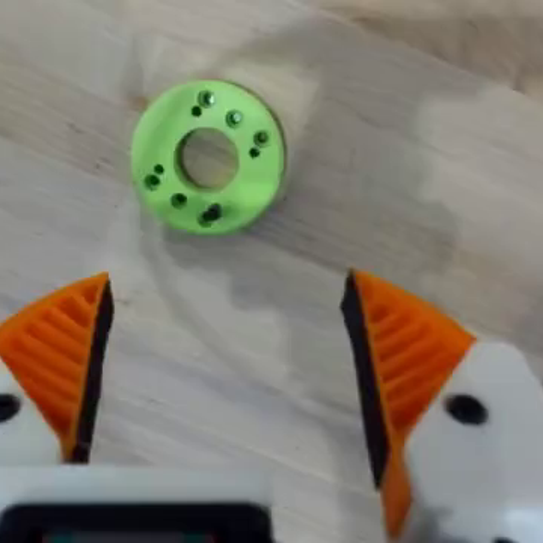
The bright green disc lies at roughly 314 millimeters from the camera.
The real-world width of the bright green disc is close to 88 millimeters.
